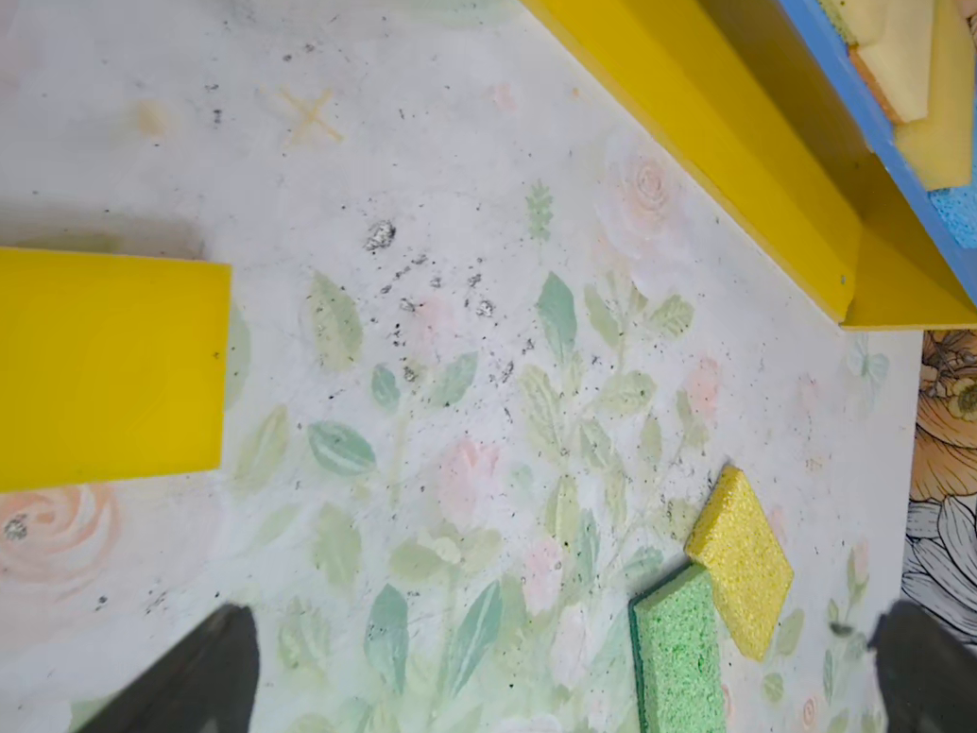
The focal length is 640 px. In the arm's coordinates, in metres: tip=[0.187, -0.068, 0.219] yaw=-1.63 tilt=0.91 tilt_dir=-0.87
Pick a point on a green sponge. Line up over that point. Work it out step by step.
Green sponge: at (671, 616)
Spot straight below the gripper: (205, 480)
Offset right in the picture ≈ 0.280 m
Offset up in the picture ≈ -0.118 m
Picture right, in the arm's axes = (cos(yaw), sin(yaw)) = (cos(-1.63), sin(-1.63)) = (-0.059, -0.998)
Picture up, in the arm's axes = (-sin(yaw), cos(yaw)) = (0.998, -0.059)
Move = offset right * picture right + offset up * picture up = 0.280 * (-0.059, -0.998) + (-0.118) * (0.998, -0.059) = (-0.134, -0.272) m
Target = tip + move = (0.187, -0.068) + (-0.134, -0.272) = (0.053, -0.340) m
Distance to move = sqrt((-0.134)^2 + (-0.272)^2) = 0.303 m
Already lined up (within 0.02 m)? 0.303 >= 0.02, so no
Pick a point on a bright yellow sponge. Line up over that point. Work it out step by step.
Bright yellow sponge: at (734, 545)
Spot straight below the gripper: (205, 480)
Offset right in the picture ≈ 0.362 m
Offset up in the picture ≈ -0.092 m
Picture right, in the arm's axes = (cos(yaw), sin(yaw)) = (cos(-1.63), sin(-1.63)) = (-0.059, -0.998)
Picture up, in the arm's axes = (-sin(yaw), cos(yaw)) = (0.998, -0.059)
Move = offset right * picture right + offset up * picture up = 0.362 * (-0.059, -0.998) + (-0.092) * (0.998, -0.059) = (-0.113, -0.356) m
Target = tip + move = (0.187, -0.068) + (-0.113, -0.356) = (0.074, -0.424) m
Distance to move = sqrt((-0.113)^2 + (-0.356)^2) = 0.374 m
Already lined up (within 0.02 m)? 0.374 >= 0.02, so no
